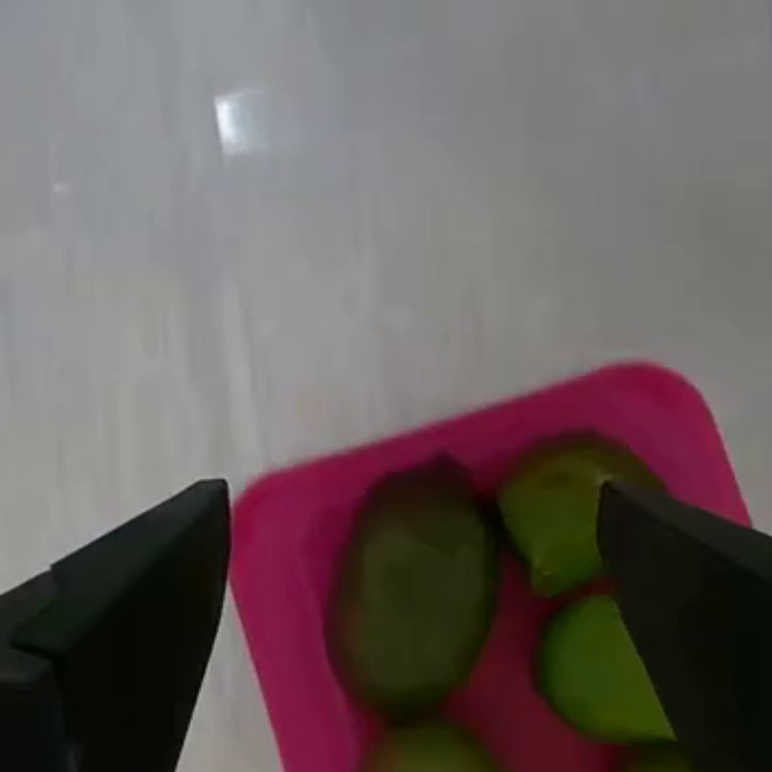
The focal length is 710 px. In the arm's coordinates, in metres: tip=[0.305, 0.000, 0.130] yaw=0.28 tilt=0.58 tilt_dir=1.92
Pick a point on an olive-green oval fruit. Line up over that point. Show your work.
Olive-green oval fruit: at (416, 580)
Going straight down, the gripper lands at: (409, 541)
Offset right in the picture ~ 0.001 m
Offset up in the picture ~ -0.011 m
Picture right, in the arm's axes = (cos(yaw), sin(yaw)) = (cos(0.28), sin(0.28)) = (0.961, 0.276)
Picture up, in the arm's axes = (-sin(yaw), cos(yaw)) = (-0.276, 0.961)
Move = offset right * picture right + offset up * picture up = 0.001 * (0.961, 0.276) + (-0.011) * (-0.276, 0.961) = (0.004, -0.010) m
Target = tip + move = (0.305, 0.000) + (0.004, -0.010) = (0.309, -0.010) m
Length of the move = sqrt(0.004**2 + (-0.010)**2) = 0.011 m
Lined up already (within 0.02 m)? 0.011 < 0.02, so yes
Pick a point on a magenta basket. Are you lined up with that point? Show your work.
Magenta basket: at (635, 401)
Going straight down, the gripper lands at: (409, 541)
Offset right in the picture ~ 0.063 m
Offset up in the picture ~ 0.037 m
Picture right, in the arm's axes = (cos(yaw), sin(yaw)) = (cos(0.28), sin(0.28)) = (0.961, 0.276)
Picture up, in the arm's axes = (-sin(yaw), cos(yaw)) = (-0.276, 0.961)
Move = offset right * picture right + offset up * picture up = 0.063 * (0.961, 0.276) + 0.037 * (-0.276, 0.961) = (0.050, 0.053) m
Target = tip + move = (0.305, 0.000) + (0.050, 0.053) = (0.355, 0.053) m
Length of the move = sqrt(0.050**2 + 0.053**2) = 0.073 m
Lined up (within 0.02 m)? 0.073 >= 0.02, so no
